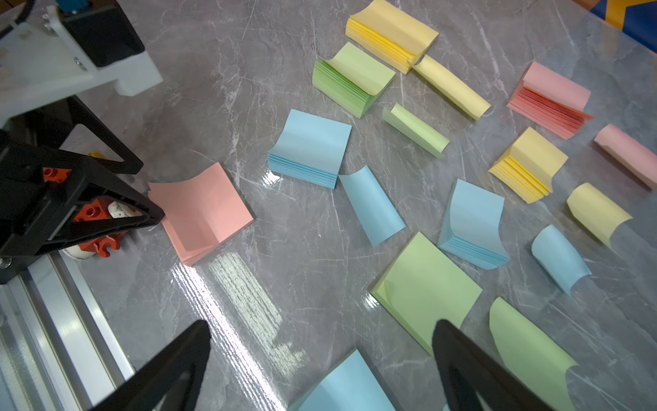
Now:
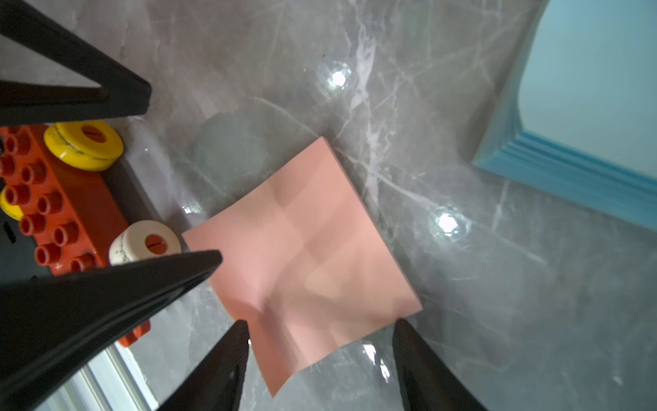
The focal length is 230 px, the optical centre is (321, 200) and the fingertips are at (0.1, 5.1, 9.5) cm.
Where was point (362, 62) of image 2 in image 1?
[234, 139]
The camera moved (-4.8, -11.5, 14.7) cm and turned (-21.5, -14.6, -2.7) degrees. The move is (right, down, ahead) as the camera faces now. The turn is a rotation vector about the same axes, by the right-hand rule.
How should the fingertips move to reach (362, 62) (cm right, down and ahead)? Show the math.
Same point in image 1: (234, 139)
Lens distortion: small
Corrected for the turn = (234, 139) rotated by (21.5, 14.6, 2.7) degrees = (292, 35)
Parallax in x = 292 − 362 = -70 px
Pixels from centre = 292 − 321 = -29 px
Depth = (focal length × move right − pixels from centre × move ahead) ÷ parallax = (230 × (-4.8) − (-29) × 14.7) ÷ (-70) = (-1104 − (-426.3)) ÷ (-70) = -677.7 ÷ (-70) = 9.7 cm
Right of the camera ≈ 1.7 cm
Down from the camera ≈ -5.4 cm
Offset = (right, down, depth) − fingertips = (1.7, -5.4, 9.7) − (0.1, 5.1, 9.5) = (1.6, -10.5, 0.2) cm
Would the fingertips close on that exact spot? no
